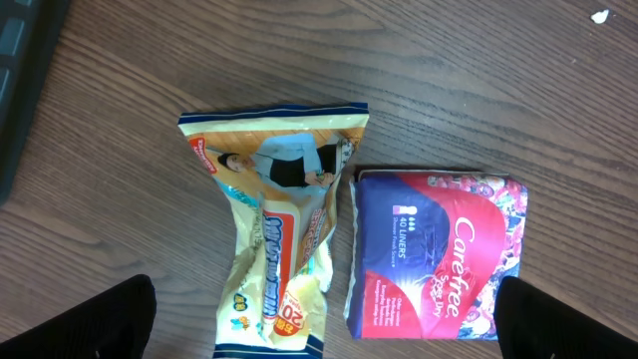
the depth at the point at [229, 105]? Roughly is fine. Answer in a sentence.
That's 275 millimeters.

Please report the distance between the lens and the point at [17, 212]. Roughly is fine. Tell me briefly.
Looks like 299 millimeters.

what depth is the point at [168, 105] at
Roughly is fine. Answer in a sentence.
That's 277 millimeters.

Please report the distance between the lens and the point at [543, 103]. Roughly is fine. Answer in a sentence.
That's 266 millimeters.

nearer the camera? the point at [323, 257] or the point at [513, 263]
Tell me briefly.
the point at [513, 263]

Quick one: depth of the point at [588, 183]? Roughly is fine. Tell me briefly.
277 millimeters or so.

The point at [588, 183] and the point at [168, 105]: distance? Roughly is fine. Tell me briefly.
Just about 368 millimeters.

distance the point at [543, 103] and the point at [17, 212]
Roughly is fine. Tell me briefly.
Somewhere around 479 millimeters.

